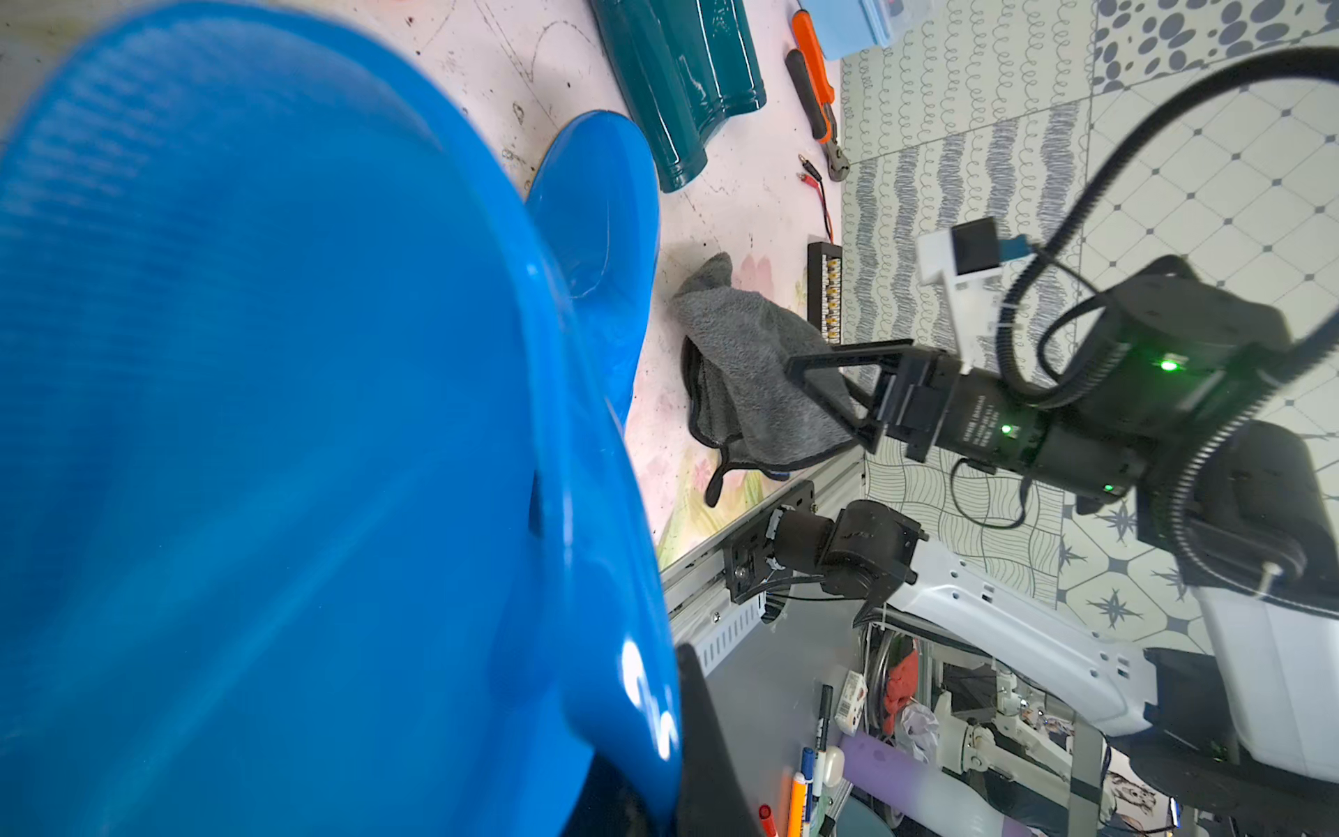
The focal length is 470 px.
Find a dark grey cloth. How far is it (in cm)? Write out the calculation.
Pixel: (754, 377)
Edges: (720, 254), (782, 476)
Size in the image = sqrt((782 - 720)^2 + (476 - 254)^2) = 230 px
Physical size ≈ 18.8 cm
Depth = focal length * physical size / size in the image = 470 * 18.8 / 230 = 38.4 cm
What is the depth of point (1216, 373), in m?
0.224
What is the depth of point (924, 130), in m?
0.641
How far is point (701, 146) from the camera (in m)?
0.374
